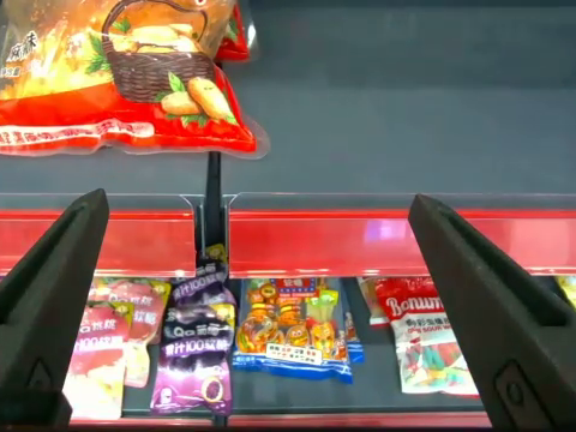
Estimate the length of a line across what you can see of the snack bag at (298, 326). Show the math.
Physical size ~ 15.3 cm
Opposite edges: (241, 321), (345, 331)
Apparent size = sqrt((345 - 241)**2 + (331 - 321)**2) = 104 px
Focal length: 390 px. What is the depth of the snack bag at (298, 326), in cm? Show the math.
Distance = focal length * physical size / apparent size = 390 * 15.3 / 104 = 57.4 cm
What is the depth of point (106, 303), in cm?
59.5
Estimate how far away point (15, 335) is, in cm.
7.3
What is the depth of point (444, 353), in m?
0.54
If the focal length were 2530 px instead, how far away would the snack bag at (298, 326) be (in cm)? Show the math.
Distance = focal length * physical size / apparent size = 2530 * 15.3 / 104 = 372.2 cm
